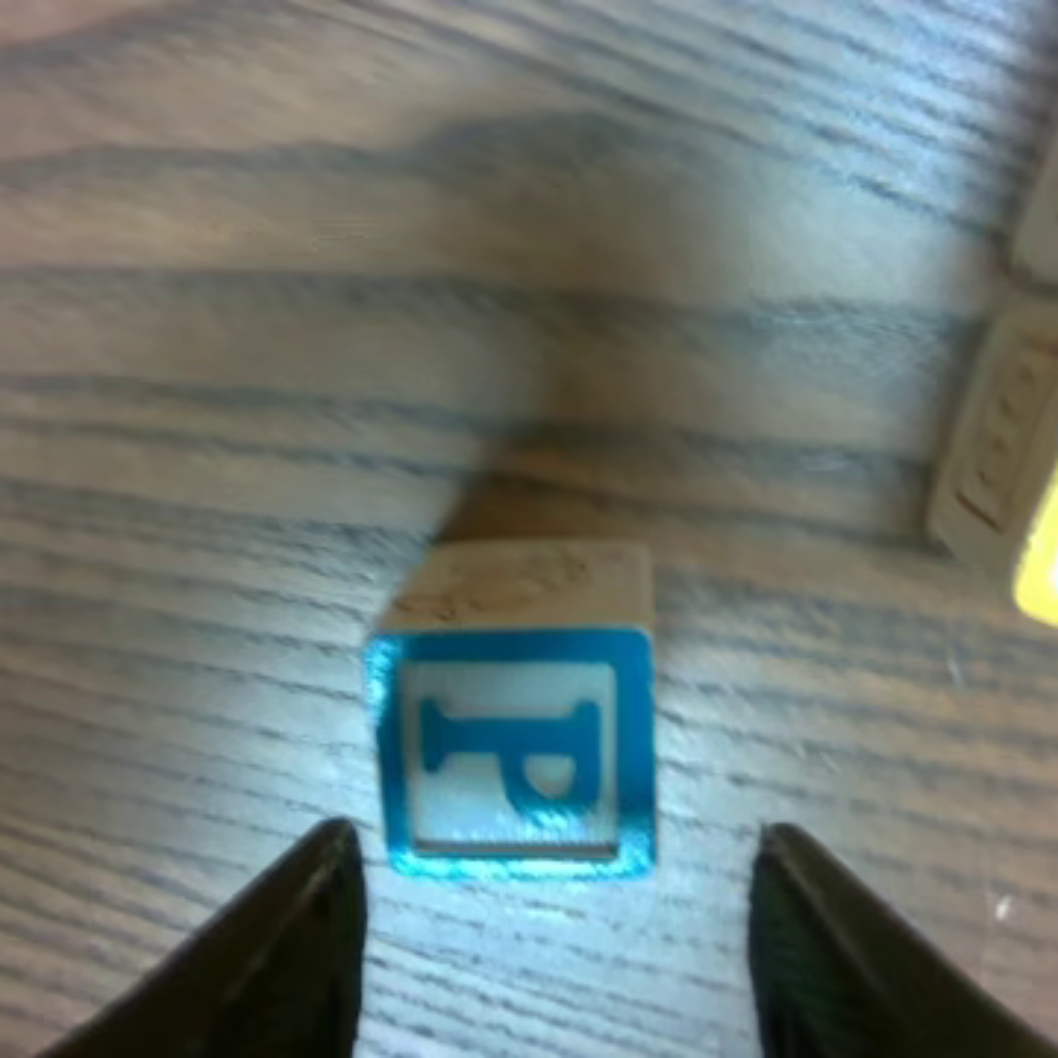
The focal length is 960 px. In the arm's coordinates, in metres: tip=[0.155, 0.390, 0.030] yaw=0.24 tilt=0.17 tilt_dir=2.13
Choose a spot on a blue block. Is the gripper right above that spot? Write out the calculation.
Blue block: pixel (512, 709)
Spot straight below the gripper: (551, 875)
Offset right in the image ≈ -0.003 m
Offset up in the image ≈ 0.019 m
Image right, in the arm's axes = (cos(yaw), sin(yaw)) = (cos(0.24), sin(0.24)) = (0.971, 0.238)
Image up, in the arm's axes = (-sin(yaw), cos(yaw)) = (-0.238, 0.971)
Move = offset right × image right + offset up × image up = -0.003 × (0.971, 0.238) + 0.019 × (-0.238, 0.971) = (-0.007, 0.018) m
Goal = tip + move = (0.155, 0.390) + (-0.007, 0.018) = (0.148, 0.408) m
Distance to move = √((-0.007)² + 0.018²) = 0.019 m
Lined up (within 0.02 m)? 0.019 < 0.02, so yes
